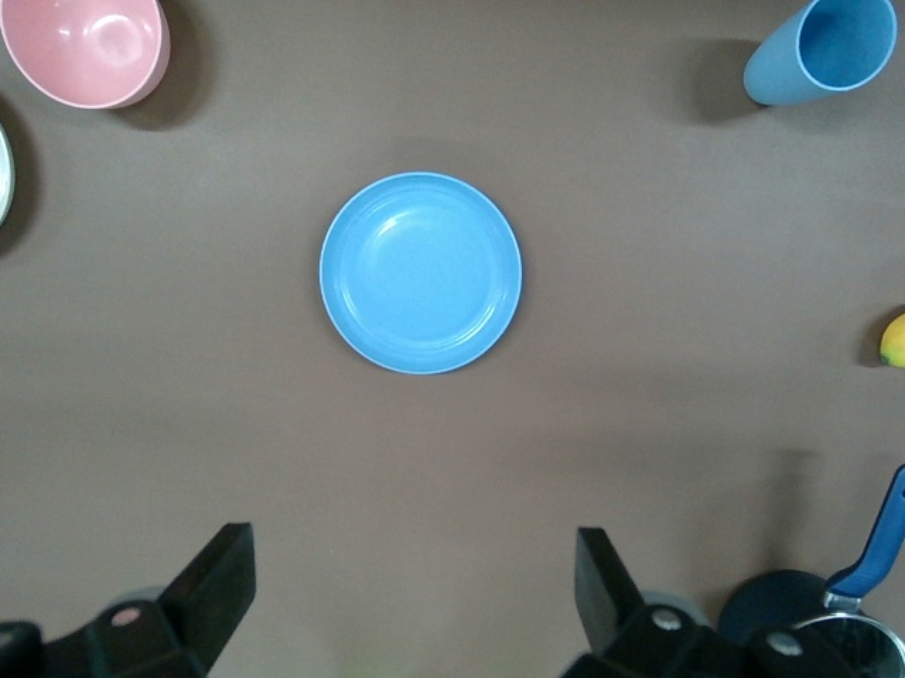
> The gripper needs to line up with the blue plate at pixel (419, 254); what side-to-side move does that take (mm)?
22 mm left
> which way in the cam pic up or down so the jaws face the blue plate at pixel (419, 254)
up
> Is the gripper going to be short of the blue plate at pixel (419, 254) even after moving 200 mm in the direction it points? Write 1 for yes and 0 for no.
1
